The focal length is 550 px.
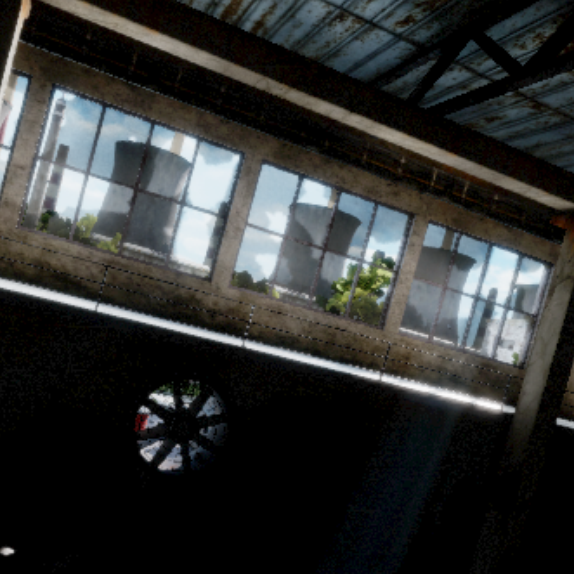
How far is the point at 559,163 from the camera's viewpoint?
525 inches

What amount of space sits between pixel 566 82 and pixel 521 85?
2903 millimetres

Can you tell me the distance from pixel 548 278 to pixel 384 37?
7.72 metres

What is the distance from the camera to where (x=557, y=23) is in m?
8.57

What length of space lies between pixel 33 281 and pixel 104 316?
2730 millimetres

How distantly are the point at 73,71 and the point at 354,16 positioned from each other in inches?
190

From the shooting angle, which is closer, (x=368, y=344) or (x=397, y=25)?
(x=397, y=25)

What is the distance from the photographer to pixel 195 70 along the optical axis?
10.5m

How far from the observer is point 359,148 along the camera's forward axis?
11951 millimetres

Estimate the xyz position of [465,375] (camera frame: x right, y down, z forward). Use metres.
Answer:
(4.05, 2.11, 13.51)

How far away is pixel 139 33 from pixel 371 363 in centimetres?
810

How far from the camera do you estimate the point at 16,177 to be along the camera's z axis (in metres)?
9.29

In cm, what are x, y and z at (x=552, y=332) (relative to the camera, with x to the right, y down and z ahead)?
(457, 84, 1049)

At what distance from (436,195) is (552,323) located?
376 cm

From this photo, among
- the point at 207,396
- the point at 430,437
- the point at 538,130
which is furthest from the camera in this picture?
the point at 430,437

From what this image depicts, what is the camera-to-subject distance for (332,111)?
8.60 metres

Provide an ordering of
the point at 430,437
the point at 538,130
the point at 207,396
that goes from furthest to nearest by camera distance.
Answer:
the point at 430,437, the point at 538,130, the point at 207,396

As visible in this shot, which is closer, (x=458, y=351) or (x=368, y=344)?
(x=368, y=344)

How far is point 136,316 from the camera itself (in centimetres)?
882

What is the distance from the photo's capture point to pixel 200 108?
1053 cm

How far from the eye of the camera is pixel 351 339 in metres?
12.2

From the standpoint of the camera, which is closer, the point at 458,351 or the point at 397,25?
the point at 397,25

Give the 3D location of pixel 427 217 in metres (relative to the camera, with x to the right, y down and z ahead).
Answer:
(2.98, -1.47, 12.83)
